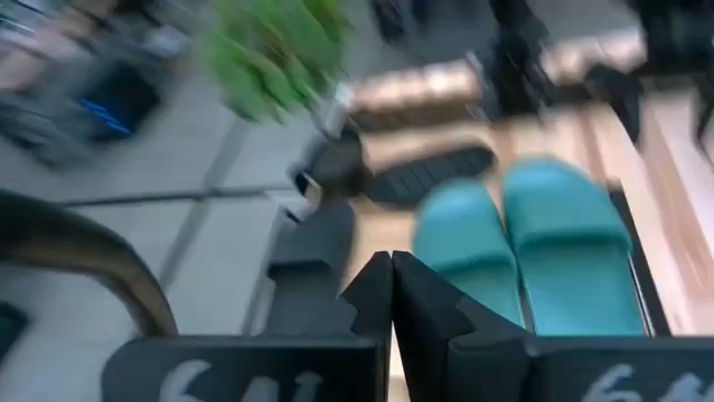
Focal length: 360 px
Weighing the point at <482, 215> against the point at <412, 95> for camera distance, the nearer is the point at <482, 215>.
The distance separating the point at <202, 110> and the point at <238, 323> is roughly 207.1 cm.
Seen from the camera, the point at <153, 90> lies at a depth of 323.8 cm.
The camera's distance to the point at <202, 110> is greater than its distance to the point at <301, 68> by 264.5 cm.
From where the picture was taken, the point at <238, 323> is about 167.8 cm away.
